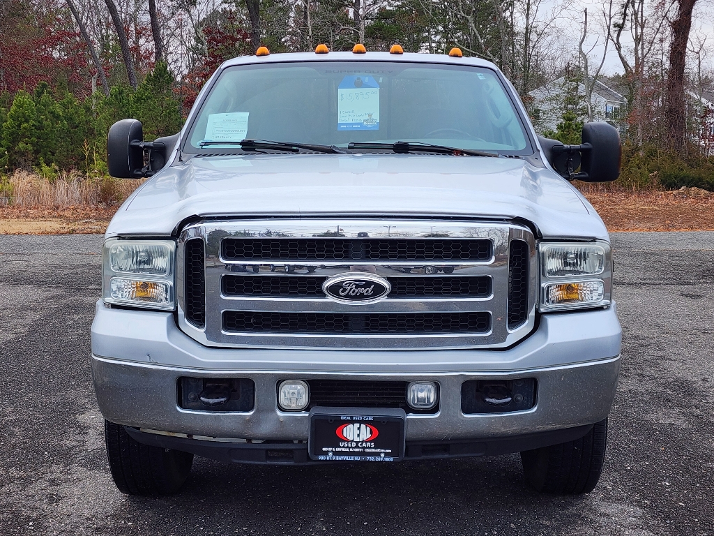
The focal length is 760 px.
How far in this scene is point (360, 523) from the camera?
9.45ft

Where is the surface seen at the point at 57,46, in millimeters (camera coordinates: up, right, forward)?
(12703, -17184, 43656)

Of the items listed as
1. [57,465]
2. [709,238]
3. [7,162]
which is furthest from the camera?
[7,162]

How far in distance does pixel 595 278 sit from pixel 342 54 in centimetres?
228

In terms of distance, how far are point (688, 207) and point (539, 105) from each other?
67.9 ft

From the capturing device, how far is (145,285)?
2586 mm

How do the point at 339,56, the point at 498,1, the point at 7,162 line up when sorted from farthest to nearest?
the point at 498,1, the point at 7,162, the point at 339,56

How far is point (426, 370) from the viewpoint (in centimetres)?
243

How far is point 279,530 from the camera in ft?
9.29

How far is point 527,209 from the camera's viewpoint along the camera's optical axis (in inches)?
101

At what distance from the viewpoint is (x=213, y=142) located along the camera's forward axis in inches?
145

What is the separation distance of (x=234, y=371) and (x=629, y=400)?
2.83 meters

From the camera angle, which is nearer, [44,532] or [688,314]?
[44,532]

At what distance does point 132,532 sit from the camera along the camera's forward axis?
2814 mm

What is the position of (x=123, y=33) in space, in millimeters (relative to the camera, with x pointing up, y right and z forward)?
(9729, -9700, 31547)

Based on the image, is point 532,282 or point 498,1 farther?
point 498,1

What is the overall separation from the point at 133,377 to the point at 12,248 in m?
9.22

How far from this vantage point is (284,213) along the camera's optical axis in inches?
97.1

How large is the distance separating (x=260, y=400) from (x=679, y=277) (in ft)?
23.9

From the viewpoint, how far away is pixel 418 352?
251cm

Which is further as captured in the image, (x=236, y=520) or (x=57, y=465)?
(x=57, y=465)

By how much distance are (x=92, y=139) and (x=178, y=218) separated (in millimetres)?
18113

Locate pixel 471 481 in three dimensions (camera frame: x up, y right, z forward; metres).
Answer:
(-0.92, 0.49, 3.28)
